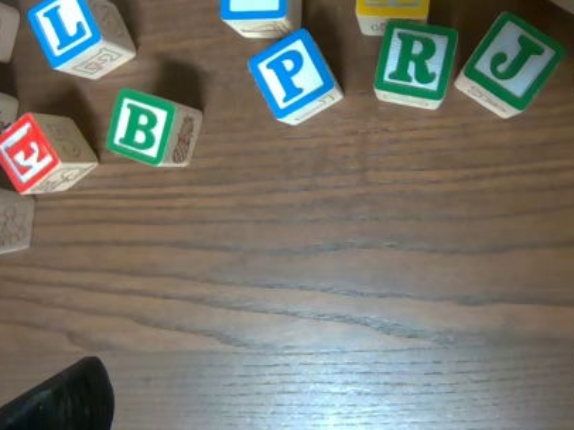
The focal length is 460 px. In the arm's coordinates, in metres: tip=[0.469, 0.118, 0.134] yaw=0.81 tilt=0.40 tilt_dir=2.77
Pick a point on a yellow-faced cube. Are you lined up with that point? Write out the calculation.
Yellow-faced cube: pixel (388, 2)
Where the gripper would land: (373, 270)
Gap right in the image ≈ 0.006 m
Gap up in the image ≈ 0.118 m
Image right, in the arm's axes = (cos(yaw), sin(yaw)) = (cos(0.81), sin(0.81)) = (0.689, 0.724)
Image up, in the arm's axes = (-sin(yaw), cos(yaw)) = (-0.724, 0.689)
Move = gap right · image right + gap up · image up = 0.006 · (0.689, 0.724) + 0.118 · (-0.724, 0.689) = (-0.081, 0.086) m
Target = tip + move = (0.469, 0.118) + (-0.081, 0.086) = (0.388, 0.204) m
Length of the move = √((-0.081)² + 0.086²) = 0.118 m
Lined up (within 0.02 m)? 0.118 ≥ 0.02, so no
